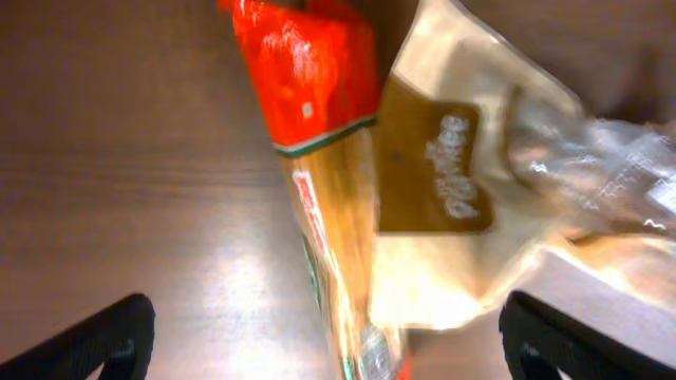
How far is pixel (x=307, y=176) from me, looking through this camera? 15.5 centimetres
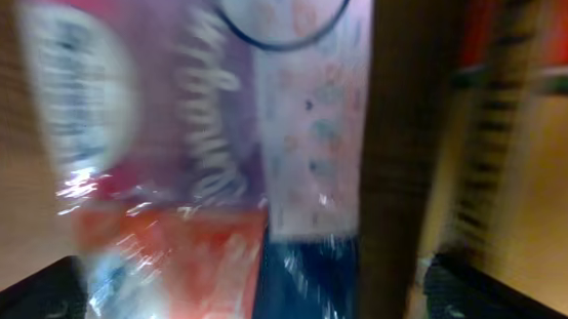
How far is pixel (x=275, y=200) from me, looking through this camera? 7.2 centimetres
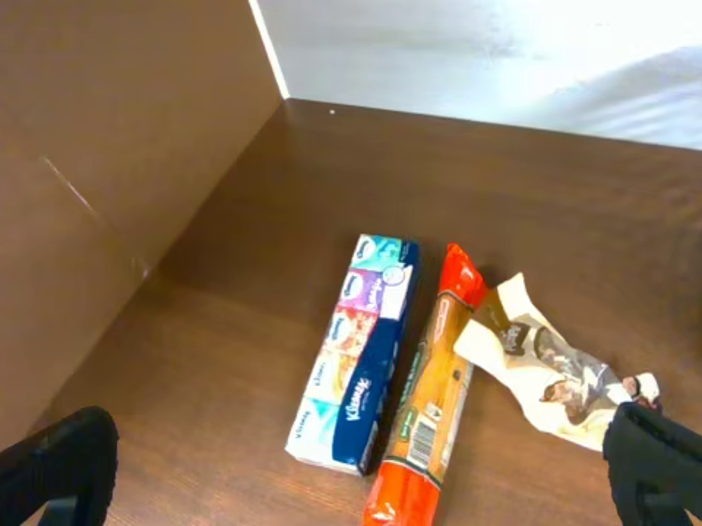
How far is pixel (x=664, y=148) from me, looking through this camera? 64.6 centimetres
